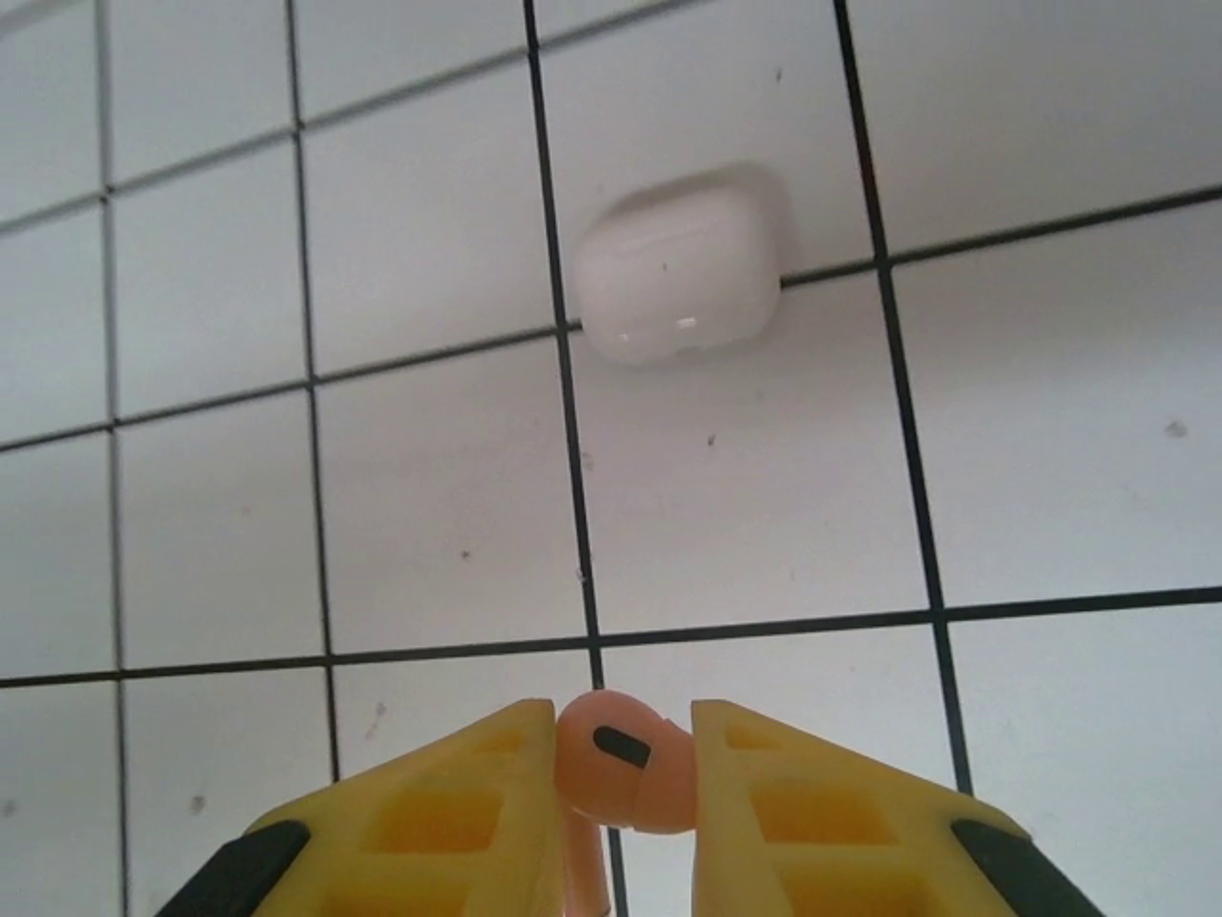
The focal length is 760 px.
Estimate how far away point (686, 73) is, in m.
0.239
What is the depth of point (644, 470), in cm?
23.3
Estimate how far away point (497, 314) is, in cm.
25.4
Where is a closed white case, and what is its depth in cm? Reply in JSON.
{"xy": [678, 268], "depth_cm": 21.6}
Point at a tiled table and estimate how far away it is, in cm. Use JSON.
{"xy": [1070, 383], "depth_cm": 19.8}
